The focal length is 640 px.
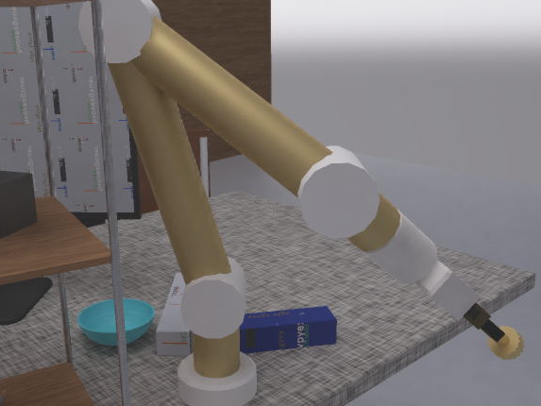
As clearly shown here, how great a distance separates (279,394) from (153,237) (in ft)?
2.075

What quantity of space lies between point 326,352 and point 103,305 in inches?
13.30

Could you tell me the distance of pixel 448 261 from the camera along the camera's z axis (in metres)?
1.212

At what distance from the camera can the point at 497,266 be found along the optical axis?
1.186 m

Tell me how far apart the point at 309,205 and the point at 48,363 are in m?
0.472

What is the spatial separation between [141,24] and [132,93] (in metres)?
0.073

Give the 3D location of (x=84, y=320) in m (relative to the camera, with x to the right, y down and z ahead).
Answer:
(-0.270, 0.170, 0.914)

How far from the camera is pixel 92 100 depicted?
93.0 cm

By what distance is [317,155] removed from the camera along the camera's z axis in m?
0.613

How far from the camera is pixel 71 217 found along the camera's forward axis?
0.688m

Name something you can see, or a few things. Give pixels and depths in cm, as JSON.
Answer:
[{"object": "bowl", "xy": [105, 320], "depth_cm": 94.4}, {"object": "bolt", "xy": [507, 344], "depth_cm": 78.4}]

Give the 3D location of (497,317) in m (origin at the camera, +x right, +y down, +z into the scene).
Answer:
(0.964, 0.489, 2.791)

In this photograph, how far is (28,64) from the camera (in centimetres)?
91.8

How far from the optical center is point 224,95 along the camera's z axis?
0.621 m

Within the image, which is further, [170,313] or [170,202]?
[170,313]

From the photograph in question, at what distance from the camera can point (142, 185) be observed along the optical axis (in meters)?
2.440
